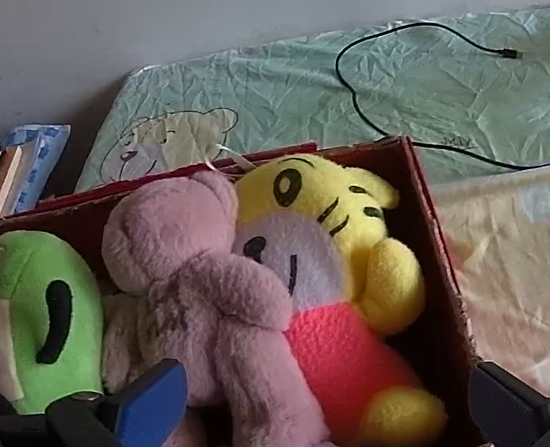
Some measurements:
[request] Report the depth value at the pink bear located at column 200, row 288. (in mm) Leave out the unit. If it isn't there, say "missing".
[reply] 229
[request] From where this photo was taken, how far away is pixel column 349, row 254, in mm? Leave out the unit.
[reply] 246
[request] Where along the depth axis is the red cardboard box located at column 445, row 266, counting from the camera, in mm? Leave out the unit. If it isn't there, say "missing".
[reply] 233
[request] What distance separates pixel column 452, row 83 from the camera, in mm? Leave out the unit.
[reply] 541
